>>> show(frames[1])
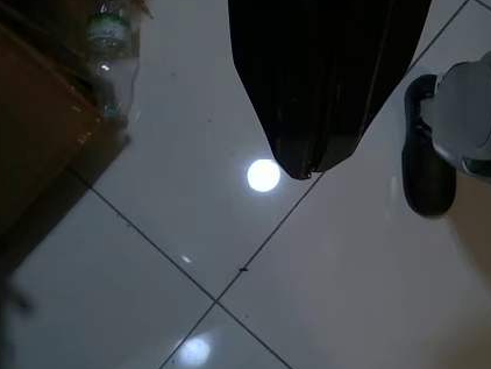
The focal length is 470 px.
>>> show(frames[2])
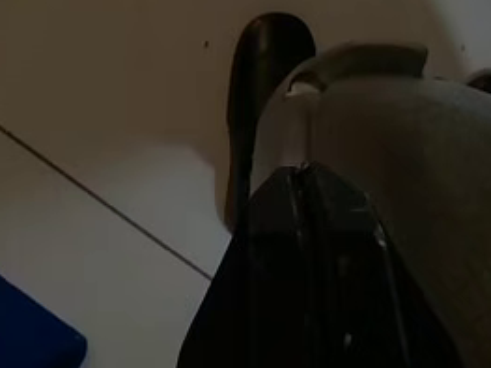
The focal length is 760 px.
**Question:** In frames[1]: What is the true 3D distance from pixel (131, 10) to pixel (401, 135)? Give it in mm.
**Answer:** 406 millimetres

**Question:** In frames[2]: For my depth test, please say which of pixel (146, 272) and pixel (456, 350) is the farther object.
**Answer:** pixel (146, 272)

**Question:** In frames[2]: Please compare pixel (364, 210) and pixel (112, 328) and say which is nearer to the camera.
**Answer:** pixel (364, 210)

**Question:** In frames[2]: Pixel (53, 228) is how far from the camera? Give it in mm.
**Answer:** 615 millimetres

